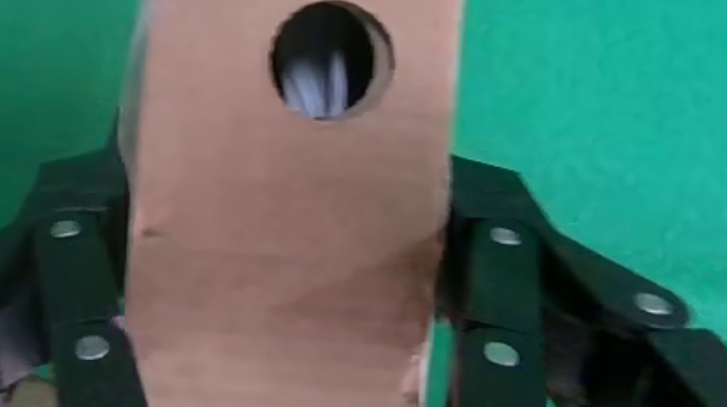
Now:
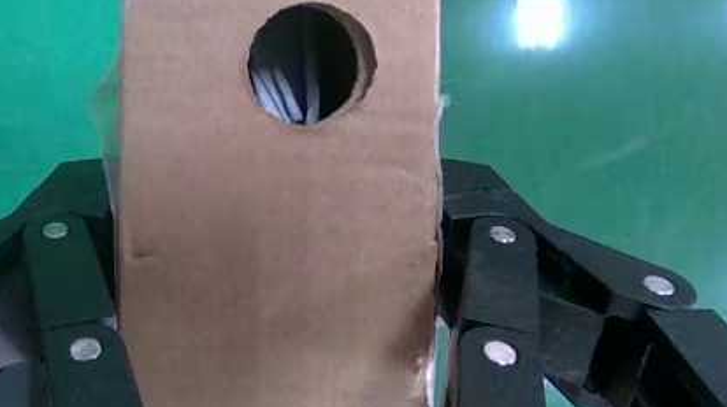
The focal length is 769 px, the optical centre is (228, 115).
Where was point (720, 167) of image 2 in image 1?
out of view
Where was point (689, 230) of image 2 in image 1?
out of view
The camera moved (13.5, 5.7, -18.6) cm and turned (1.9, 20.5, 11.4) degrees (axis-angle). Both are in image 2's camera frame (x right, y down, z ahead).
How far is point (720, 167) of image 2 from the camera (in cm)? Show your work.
Match in image 1: out of view, so can't triangulate
Depth by eye ≈ 64.6 cm
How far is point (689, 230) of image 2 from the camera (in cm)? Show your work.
Match in image 1: out of view, so can't triangulate
Depth by eye ≈ 63.7 cm
